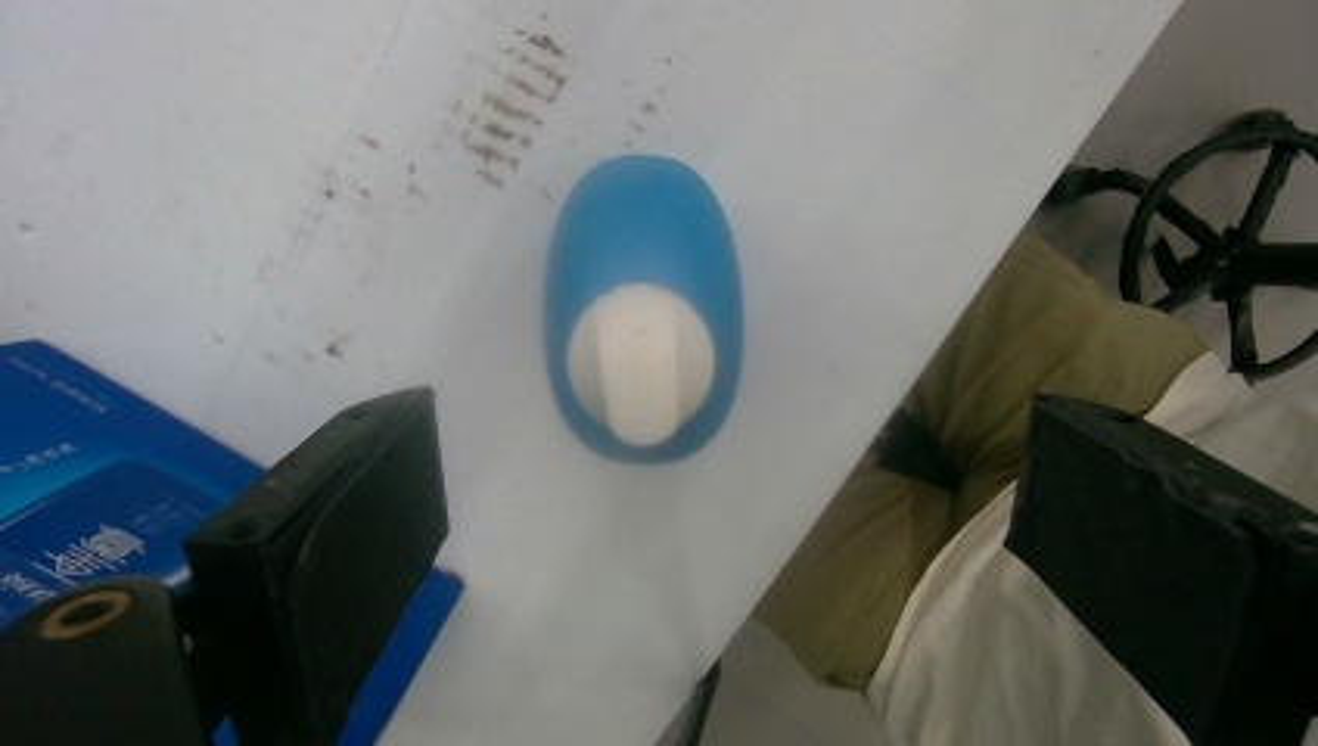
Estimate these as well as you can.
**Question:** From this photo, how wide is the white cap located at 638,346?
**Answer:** 3.2 cm.

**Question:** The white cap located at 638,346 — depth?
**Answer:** 14.1 cm.

